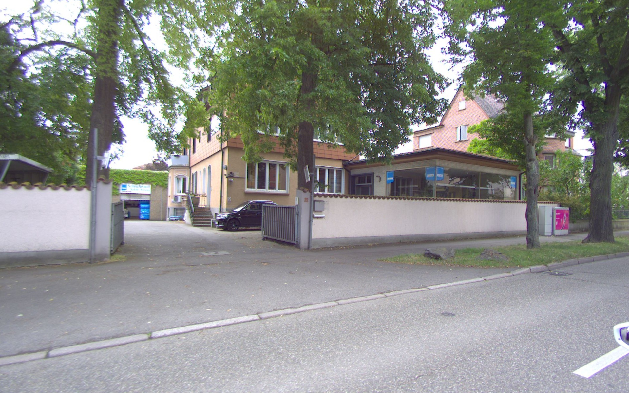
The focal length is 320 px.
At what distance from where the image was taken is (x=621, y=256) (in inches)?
414

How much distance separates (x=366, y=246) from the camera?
10998mm

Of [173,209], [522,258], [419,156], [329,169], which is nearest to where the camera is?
[522,258]

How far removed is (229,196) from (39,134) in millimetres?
9259

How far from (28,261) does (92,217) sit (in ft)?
4.84

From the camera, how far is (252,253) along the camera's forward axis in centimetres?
894

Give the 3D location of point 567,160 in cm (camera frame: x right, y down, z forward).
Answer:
(1695, -248, 2185)

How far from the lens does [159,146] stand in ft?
42.7

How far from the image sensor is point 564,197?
2052 centimetres

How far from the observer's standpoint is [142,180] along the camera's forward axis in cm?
3748

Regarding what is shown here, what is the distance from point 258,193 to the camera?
1951cm

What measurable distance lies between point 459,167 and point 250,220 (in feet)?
40.8

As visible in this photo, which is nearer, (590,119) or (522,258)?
(522,258)

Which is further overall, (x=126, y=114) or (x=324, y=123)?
(x=126, y=114)

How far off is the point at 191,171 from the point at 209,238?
17.9 m

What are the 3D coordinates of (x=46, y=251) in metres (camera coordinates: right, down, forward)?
(-6.05, 1.14, 7.22)

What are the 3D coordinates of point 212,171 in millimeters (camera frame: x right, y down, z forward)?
(-6925, -1718, 21340)

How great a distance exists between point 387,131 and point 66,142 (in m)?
12.6

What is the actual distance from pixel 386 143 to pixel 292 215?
3828 millimetres

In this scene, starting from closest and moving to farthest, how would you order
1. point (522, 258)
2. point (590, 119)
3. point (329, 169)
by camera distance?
point (522, 258), point (590, 119), point (329, 169)

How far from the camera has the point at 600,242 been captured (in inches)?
483

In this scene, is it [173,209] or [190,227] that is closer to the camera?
[190,227]

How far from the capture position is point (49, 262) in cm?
715
